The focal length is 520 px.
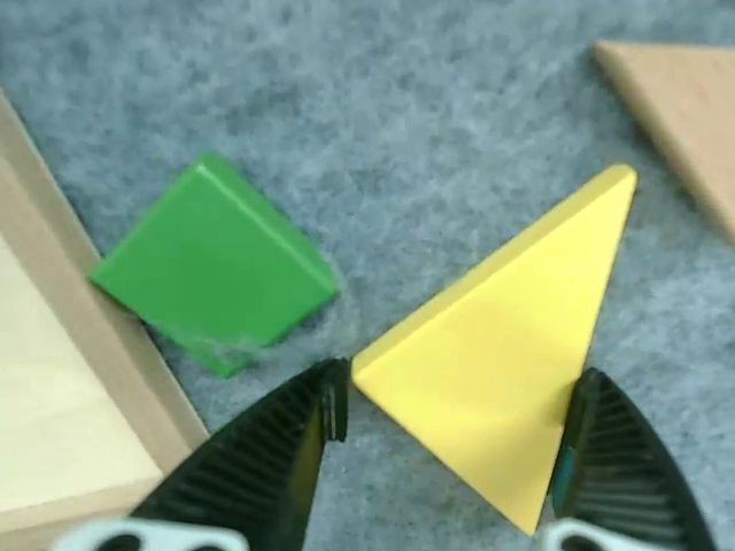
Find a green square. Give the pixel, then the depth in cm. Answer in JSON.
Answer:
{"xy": [213, 265], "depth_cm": 9.8}

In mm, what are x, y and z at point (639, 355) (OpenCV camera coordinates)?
(57, 18, 115)

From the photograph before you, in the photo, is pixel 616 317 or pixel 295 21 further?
pixel 616 317

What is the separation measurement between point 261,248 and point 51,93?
47 millimetres

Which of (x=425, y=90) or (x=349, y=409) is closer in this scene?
(x=425, y=90)

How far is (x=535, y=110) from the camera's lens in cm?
9.3

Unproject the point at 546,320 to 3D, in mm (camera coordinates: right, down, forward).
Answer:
(33, 9, 103)

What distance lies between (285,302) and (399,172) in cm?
3.3

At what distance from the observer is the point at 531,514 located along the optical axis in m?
0.126

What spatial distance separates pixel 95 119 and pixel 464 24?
69mm

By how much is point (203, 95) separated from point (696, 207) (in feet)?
0.311

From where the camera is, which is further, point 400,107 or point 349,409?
point 349,409

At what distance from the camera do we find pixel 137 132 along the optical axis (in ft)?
0.317

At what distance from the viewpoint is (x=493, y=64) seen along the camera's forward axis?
9.0 centimetres

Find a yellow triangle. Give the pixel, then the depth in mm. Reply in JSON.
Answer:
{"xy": [505, 379], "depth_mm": 109}

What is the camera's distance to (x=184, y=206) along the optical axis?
93 millimetres

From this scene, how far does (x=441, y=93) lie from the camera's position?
92 millimetres

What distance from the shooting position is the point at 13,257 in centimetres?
10.6

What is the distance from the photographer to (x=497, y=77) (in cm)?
9.1
